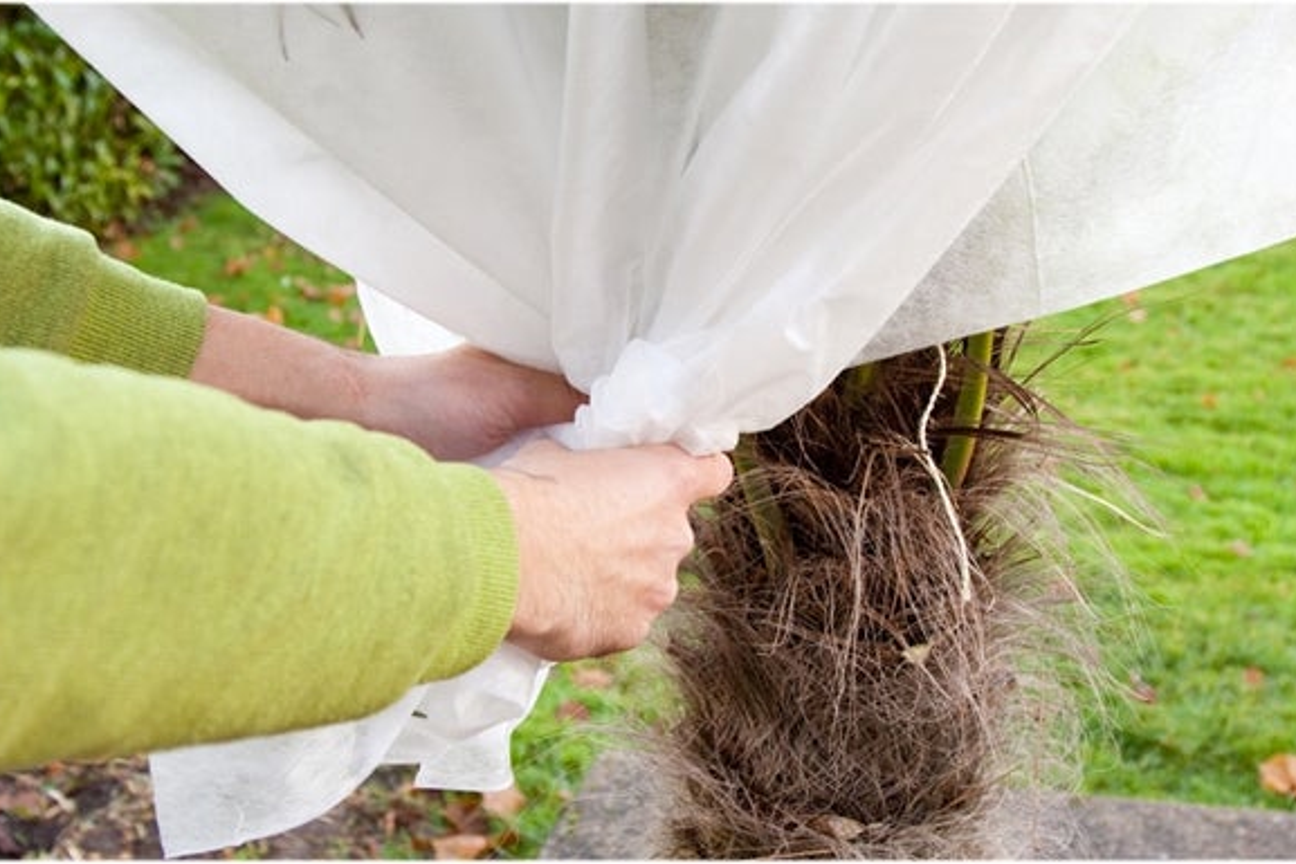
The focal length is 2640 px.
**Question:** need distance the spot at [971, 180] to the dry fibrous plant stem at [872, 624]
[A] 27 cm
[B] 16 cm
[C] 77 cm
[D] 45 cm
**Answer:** A

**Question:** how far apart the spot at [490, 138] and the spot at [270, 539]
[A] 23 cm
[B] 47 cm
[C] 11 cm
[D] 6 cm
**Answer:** A

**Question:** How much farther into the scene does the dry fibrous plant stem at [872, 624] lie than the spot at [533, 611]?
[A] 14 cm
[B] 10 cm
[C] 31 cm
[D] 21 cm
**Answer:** D

